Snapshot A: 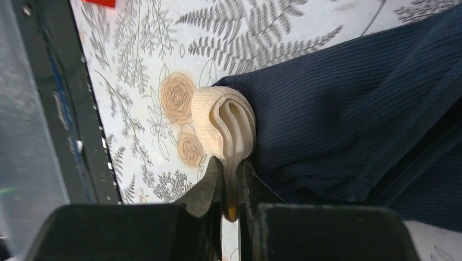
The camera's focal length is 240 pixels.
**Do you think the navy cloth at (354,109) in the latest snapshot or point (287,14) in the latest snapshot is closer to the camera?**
The navy cloth at (354,109) in the latest snapshot.

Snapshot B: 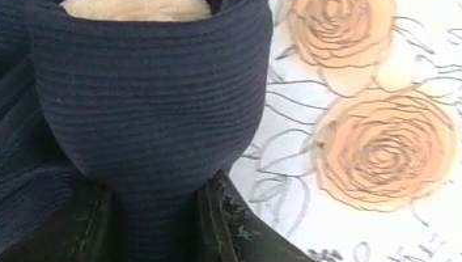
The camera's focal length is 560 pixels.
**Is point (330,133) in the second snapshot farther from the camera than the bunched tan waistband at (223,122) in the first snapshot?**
Yep.

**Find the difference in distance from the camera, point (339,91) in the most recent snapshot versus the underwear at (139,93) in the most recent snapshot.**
4.2 cm.

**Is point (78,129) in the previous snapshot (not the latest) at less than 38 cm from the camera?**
Yep.

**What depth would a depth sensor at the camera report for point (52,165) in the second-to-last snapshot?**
32.4 cm.

